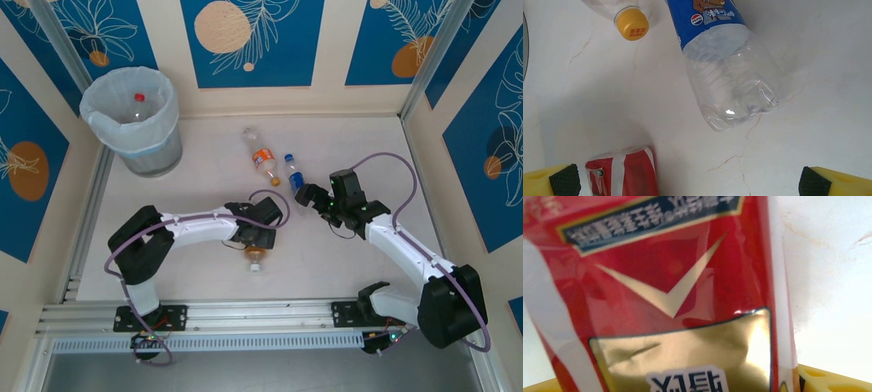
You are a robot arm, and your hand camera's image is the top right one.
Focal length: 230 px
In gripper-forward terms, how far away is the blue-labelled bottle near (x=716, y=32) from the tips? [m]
0.081 metres or so.

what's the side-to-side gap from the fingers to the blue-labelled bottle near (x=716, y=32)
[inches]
0.7 inches right to line up with the blue-labelled bottle near (x=716, y=32).

